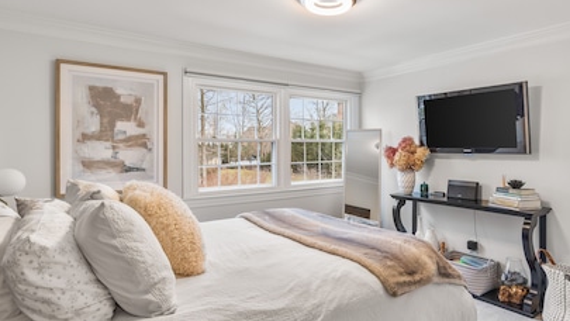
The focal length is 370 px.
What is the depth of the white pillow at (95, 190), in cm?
195.8
